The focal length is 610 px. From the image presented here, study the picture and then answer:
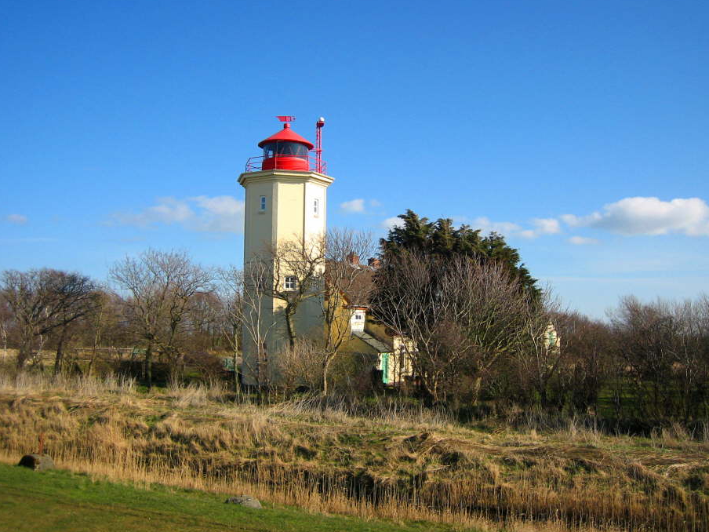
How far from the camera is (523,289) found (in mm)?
28226

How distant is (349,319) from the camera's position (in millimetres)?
25936

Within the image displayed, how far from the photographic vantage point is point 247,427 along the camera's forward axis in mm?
15858

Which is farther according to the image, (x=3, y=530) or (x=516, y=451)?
(x=516, y=451)

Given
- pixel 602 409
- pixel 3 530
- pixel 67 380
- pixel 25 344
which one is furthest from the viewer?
pixel 25 344

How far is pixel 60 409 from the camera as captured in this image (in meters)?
18.3

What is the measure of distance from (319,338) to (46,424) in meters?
11.6

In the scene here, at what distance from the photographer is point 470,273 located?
2357 cm

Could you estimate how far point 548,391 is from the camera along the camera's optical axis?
1963 cm

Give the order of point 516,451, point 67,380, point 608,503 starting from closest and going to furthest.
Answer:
1. point 608,503
2. point 516,451
3. point 67,380

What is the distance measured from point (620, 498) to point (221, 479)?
8.43 m

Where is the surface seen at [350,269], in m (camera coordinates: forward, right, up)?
(25.26, -0.14, -0.15)

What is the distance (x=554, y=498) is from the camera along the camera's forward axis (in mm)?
11531

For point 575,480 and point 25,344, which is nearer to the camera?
point 575,480

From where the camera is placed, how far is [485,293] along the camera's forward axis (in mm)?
23475

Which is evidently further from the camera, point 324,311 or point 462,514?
point 324,311

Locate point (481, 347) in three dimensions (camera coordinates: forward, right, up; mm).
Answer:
(22281, 4625, -2965)

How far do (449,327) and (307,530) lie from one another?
516 inches

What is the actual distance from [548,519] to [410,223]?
21018mm

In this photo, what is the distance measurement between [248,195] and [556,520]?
2037cm

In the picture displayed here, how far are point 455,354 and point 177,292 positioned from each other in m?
15.6

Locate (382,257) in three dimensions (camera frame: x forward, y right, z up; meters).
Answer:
(29.89, 1.37, 0.40)

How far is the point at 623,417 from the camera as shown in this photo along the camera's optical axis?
700 inches
